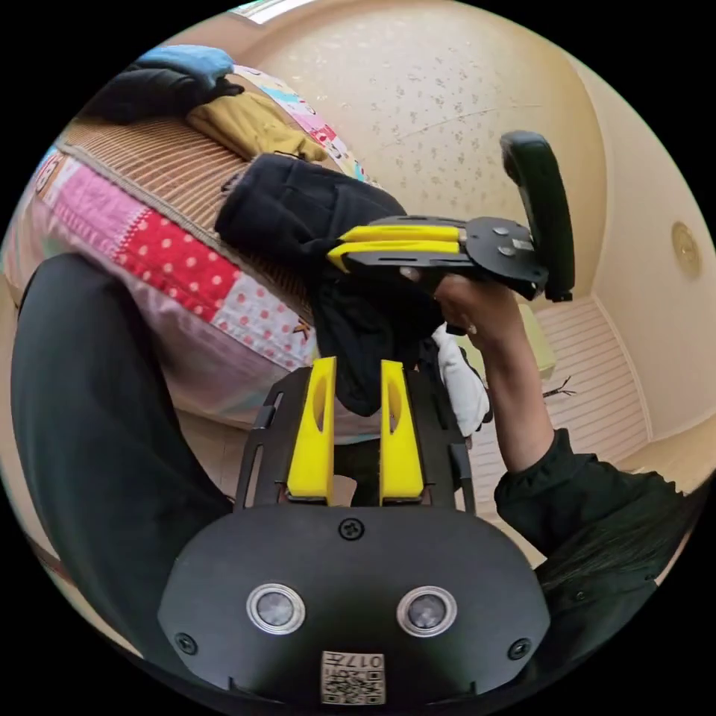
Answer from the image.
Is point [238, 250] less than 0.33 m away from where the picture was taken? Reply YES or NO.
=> YES.
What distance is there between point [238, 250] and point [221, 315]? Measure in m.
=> Best guess: 0.071 m.
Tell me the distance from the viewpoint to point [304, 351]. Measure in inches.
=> Roughly 10.2 in from the viewpoint.
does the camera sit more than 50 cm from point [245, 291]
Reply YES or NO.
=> NO.
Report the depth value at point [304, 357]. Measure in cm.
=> Its depth is about 26.0 cm.
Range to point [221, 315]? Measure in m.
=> Approximately 0.178 m.
